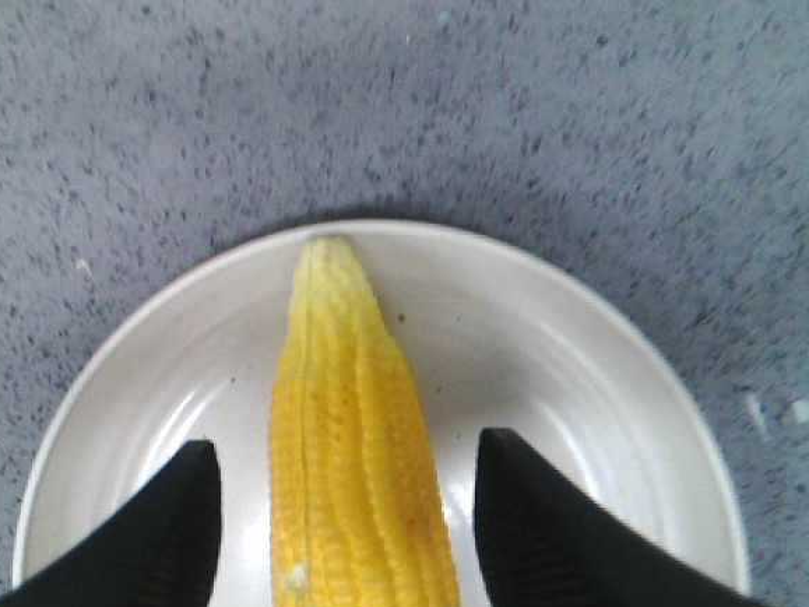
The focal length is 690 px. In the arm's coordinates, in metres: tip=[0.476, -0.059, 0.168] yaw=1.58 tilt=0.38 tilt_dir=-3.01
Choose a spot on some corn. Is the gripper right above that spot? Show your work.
Corn: pixel (363, 569)
Going straight down, the gripper lands at: (352, 435)
Gap right in the picture ≈ 0.003 m
Gap up in the picture ≈ -0.027 m
Picture right, in the arm's axes = (cos(yaw), sin(yaw)) = (cos(1.58), sin(1.58)) = (-0.009, 1.000)
Picture up, in the arm's axes = (-sin(yaw), cos(yaw)) = (-1.000, -0.009)
Move = gap right × picture right + gap up × picture up = 0.003 × (-0.009, 1.000) + (-0.027) × (-1.000, -0.009) = (0.027, 0.003) m
New position = tip + move = (0.476, -0.059) + (0.027, 0.003) = (0.503, -0.056) m
Length of the move = √(0.027² + 0.003²) = 0.027 m
Lined up (within 0.02 m)? 0.027 ≥ 0.02, so no
